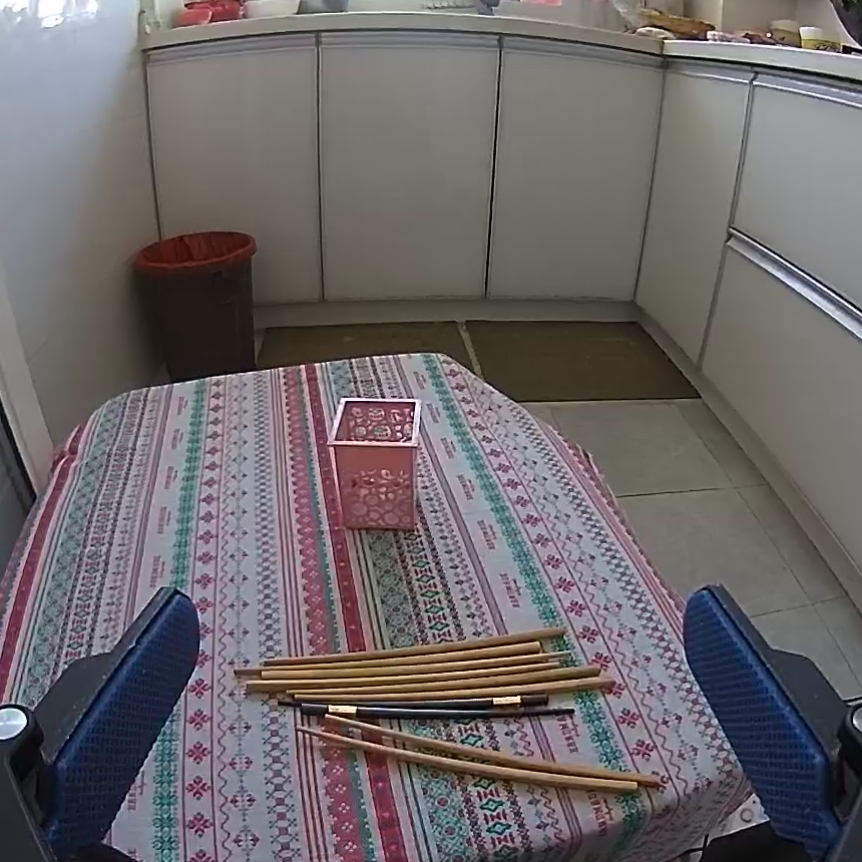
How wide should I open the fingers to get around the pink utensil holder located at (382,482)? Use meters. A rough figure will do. 0.07
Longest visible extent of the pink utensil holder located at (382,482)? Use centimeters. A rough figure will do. 12
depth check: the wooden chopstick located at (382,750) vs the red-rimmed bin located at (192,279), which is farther red-rimmed bin
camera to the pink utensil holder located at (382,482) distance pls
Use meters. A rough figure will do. 0.55
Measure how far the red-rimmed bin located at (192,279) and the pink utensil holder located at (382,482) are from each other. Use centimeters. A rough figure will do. 81
